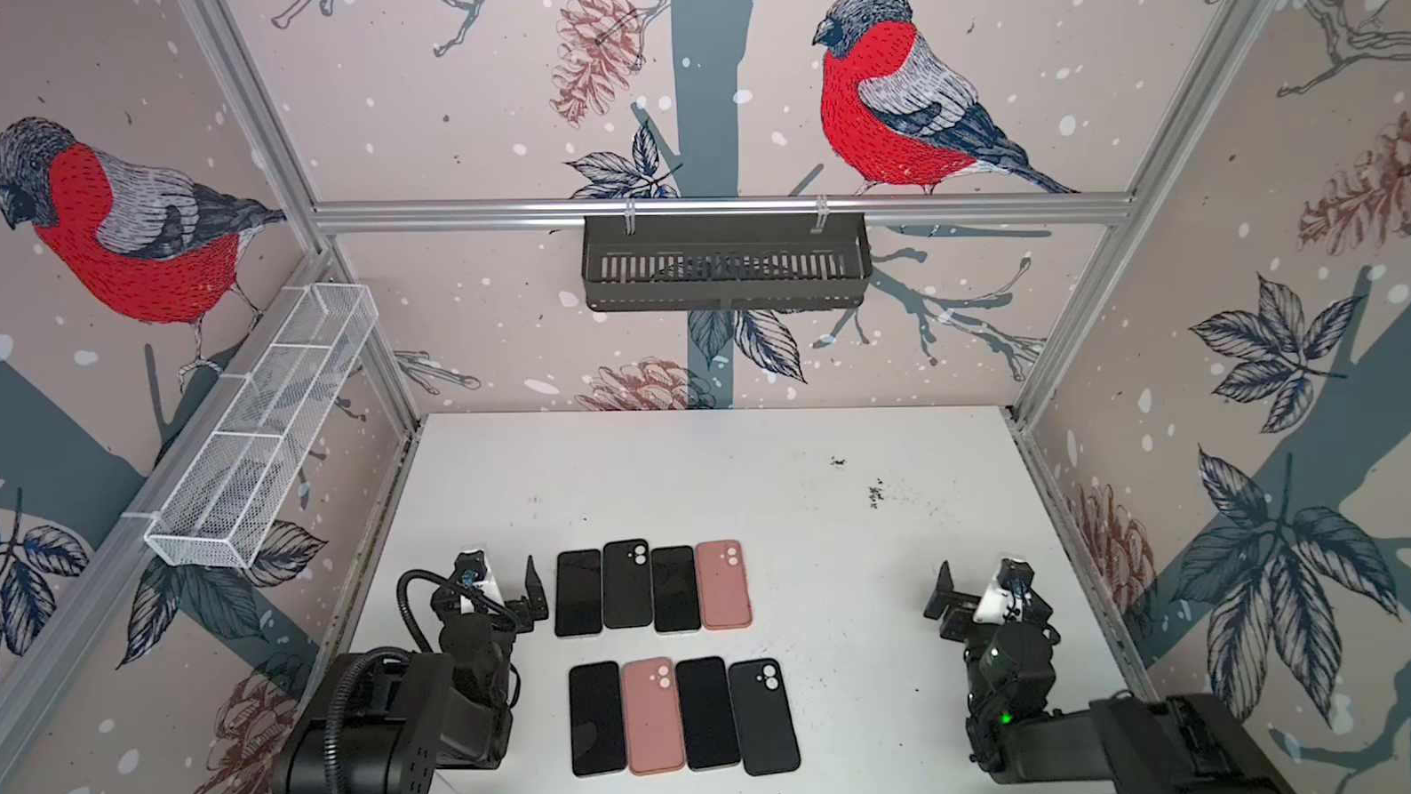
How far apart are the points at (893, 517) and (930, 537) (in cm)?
6.8
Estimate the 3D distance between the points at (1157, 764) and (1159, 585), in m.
0.59
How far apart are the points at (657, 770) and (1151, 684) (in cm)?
73.3
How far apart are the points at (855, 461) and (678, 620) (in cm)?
45.8
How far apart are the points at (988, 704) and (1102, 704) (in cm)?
21.0
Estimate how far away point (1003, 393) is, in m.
1.26
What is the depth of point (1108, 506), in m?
1.04
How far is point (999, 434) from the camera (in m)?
1.24
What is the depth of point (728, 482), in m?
1.15
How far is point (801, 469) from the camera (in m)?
1.18
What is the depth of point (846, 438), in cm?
121.8
